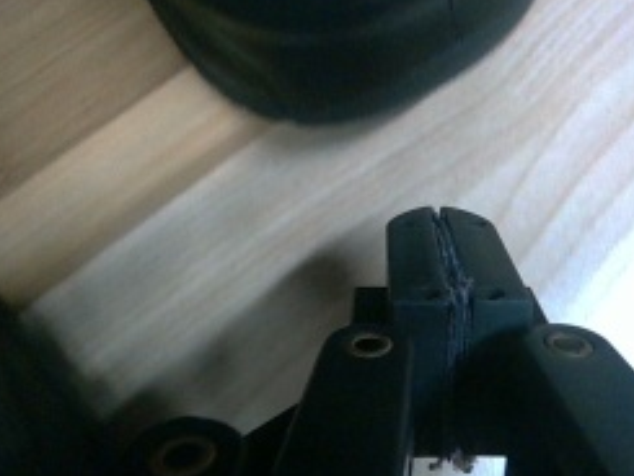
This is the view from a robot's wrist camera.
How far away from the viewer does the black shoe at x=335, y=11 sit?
About 9.1 centimeters.
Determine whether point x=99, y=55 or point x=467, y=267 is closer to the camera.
Point x=467, y=267.
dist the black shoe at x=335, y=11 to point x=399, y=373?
About 5.9 centimeters.
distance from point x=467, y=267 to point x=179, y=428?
About 4.6 centimeters.
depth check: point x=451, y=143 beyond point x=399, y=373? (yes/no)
Yes.
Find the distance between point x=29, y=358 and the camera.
About 13.3 centimeters.
